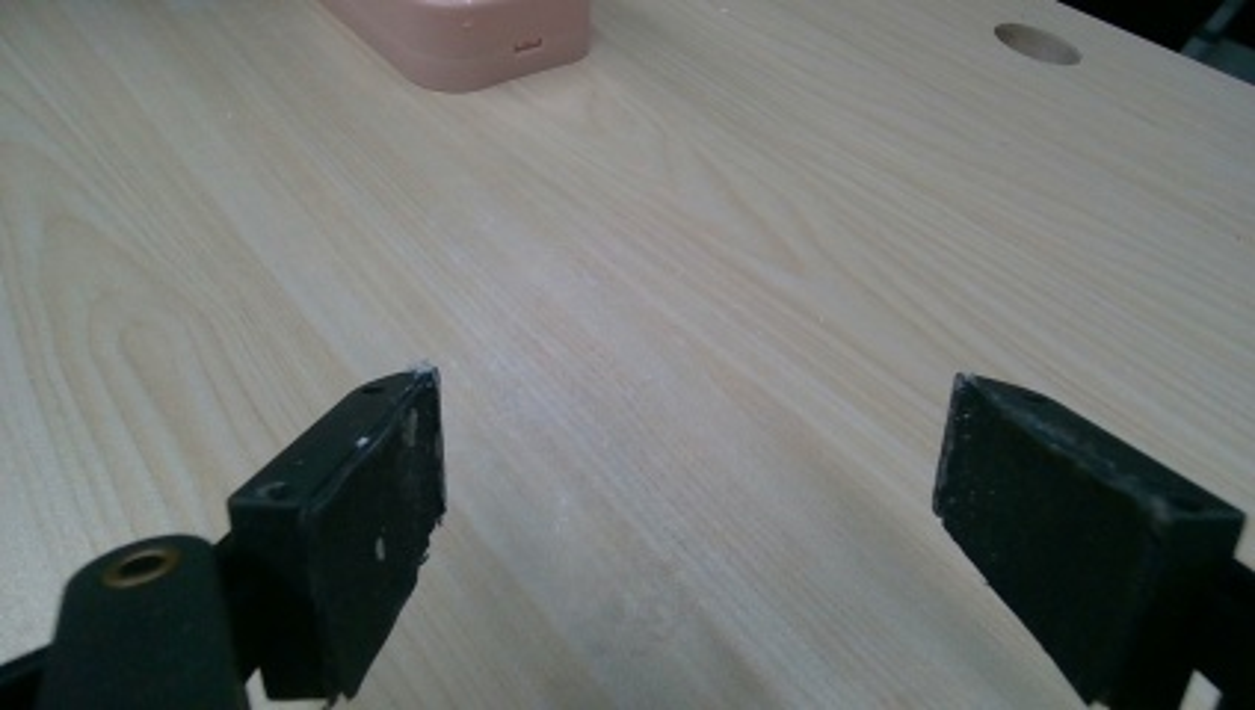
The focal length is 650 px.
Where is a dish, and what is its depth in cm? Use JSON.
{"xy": [472, 36], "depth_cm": 23.8}
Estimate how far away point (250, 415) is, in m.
0.15
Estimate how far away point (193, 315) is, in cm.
16.7
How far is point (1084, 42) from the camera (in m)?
0.37
